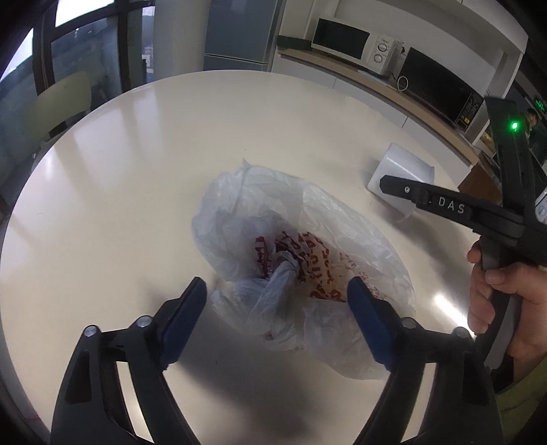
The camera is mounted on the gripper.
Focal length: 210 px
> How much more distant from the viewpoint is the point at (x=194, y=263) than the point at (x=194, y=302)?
The point at (x=194, y=263) sits 2 inches further back.
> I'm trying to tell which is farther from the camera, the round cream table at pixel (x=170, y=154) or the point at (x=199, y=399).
That's the round cream table at pixel (x=170, y=154).
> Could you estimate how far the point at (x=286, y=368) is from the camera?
Estimated at 4 inches.
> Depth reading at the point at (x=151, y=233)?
Its depth is about 6 inches.
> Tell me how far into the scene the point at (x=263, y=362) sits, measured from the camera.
Roughly 4 inches.
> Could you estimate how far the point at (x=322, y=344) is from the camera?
About 4 inches.
